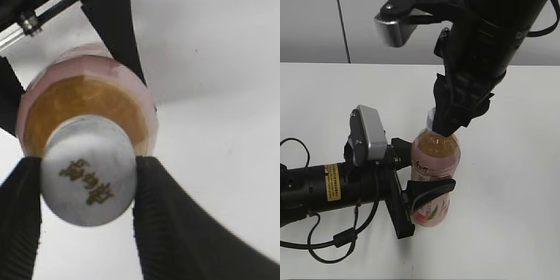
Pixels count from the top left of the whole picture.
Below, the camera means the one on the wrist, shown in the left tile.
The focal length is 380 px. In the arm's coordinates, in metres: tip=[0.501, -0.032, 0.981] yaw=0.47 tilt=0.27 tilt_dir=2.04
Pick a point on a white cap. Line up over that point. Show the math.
White cap: pixel (89, 179)
Spot straight below the gripper: (89, 186)
Offset right in the image ≈ -0.001 m
Offset up in the image ≈ 0.009 m
Image right, in the arm's axes = (cos(yaw), sin(yaw)) = (cos(0.47), sin(0.47)) = (0.892, 0.453)
Image up, in the arm's axes = (-sin(yaw), cos(yaw)) = (-0.453, 0.892)
Move = offset right × image right + offset up × image up = -0.001 × (0.892, 0.453) + 0.009 × (-0.453, 0.892) = (-0.005, 0.008) m
Goal = tip + move = (0.501, -0.032) + (-0.005, 0.008) = (0.496, -0.024) m
Distance to move = √((-0.005)² + 0.008²) = 0.009 m
Lined up already (within 0.02 m)? 0.009 < 0.02, so yes
